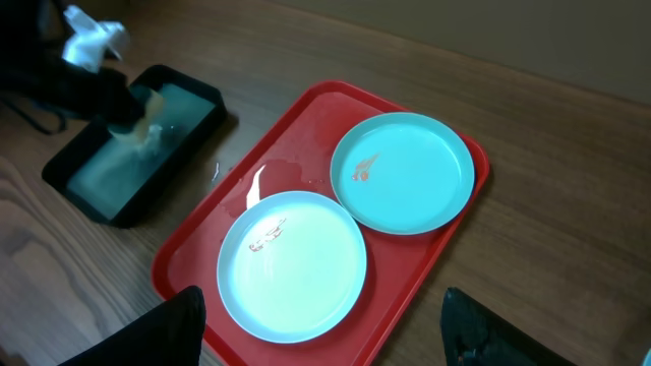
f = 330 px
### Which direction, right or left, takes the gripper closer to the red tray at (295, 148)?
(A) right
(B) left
B

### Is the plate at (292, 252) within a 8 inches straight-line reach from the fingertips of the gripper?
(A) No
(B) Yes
A

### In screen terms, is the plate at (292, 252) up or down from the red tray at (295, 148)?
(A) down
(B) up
A

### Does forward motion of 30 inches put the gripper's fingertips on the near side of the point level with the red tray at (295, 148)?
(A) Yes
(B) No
B

